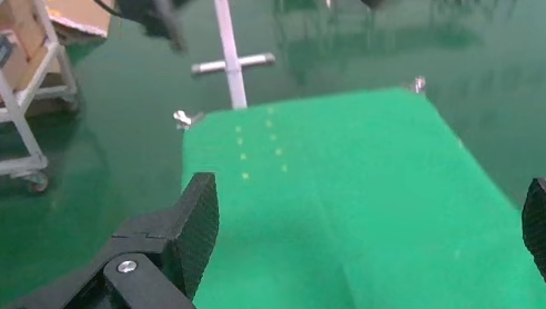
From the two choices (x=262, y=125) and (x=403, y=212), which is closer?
(x=403, y=212)

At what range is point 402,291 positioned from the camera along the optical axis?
0.793 metres

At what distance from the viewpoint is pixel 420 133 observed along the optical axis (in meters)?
1.148

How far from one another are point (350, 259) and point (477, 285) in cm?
22.8

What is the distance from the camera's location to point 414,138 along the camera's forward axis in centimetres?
113.4

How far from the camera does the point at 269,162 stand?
1.158 meters

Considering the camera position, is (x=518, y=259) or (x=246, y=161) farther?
(x=246, y=161)

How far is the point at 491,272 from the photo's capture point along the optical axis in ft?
2.585

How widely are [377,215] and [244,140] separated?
44.0 centimetres

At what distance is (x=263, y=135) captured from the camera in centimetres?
126.0

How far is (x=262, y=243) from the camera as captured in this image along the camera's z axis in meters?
0.948

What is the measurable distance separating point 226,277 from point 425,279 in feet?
1.168

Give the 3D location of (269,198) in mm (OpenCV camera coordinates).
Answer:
(-5, 94, 1052)

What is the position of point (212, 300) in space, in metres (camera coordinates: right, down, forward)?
(-0.102, 0.254, 0.860)

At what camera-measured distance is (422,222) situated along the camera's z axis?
912mm

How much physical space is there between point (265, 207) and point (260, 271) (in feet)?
0.575
